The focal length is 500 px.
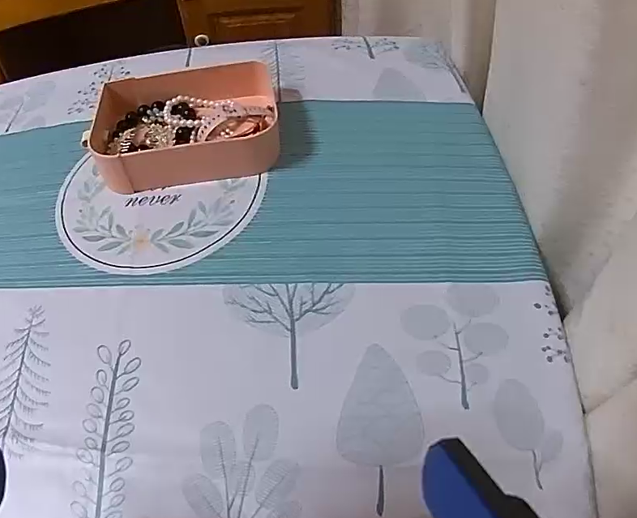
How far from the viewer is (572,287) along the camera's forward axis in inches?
15.22

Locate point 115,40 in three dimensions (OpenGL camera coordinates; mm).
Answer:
(-533, 622, -1202)

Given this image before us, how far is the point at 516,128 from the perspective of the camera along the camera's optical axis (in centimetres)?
42.6

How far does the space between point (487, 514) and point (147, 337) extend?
31.3cm

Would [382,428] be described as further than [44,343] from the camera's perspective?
No

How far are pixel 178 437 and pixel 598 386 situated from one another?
0.981 ft

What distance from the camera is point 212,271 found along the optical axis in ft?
1.267

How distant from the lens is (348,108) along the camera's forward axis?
50.8cm

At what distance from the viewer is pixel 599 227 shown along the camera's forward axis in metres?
0.342

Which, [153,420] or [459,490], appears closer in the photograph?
[459,490]

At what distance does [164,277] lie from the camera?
382 mm

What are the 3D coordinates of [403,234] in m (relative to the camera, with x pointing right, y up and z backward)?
(0.071, 0.021, -0.410)

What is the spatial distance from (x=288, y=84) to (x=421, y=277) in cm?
28.1

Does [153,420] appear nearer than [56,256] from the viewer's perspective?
Yes

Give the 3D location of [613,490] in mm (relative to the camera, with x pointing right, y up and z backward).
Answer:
(209, -145, -265)

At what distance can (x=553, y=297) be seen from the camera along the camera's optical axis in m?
0.379

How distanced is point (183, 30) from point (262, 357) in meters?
0.960

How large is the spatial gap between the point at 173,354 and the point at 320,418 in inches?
4.60

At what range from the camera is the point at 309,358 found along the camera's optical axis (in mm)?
345

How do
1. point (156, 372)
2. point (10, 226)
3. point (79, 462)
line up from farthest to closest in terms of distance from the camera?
point (10, 226)
point (156, 372)
point (79, 462)

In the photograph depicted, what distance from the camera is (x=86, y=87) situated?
554 mm

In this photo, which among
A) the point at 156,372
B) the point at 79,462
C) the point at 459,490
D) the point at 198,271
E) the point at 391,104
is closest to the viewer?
the point at 459,490

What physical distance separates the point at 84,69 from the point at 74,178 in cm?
22.9
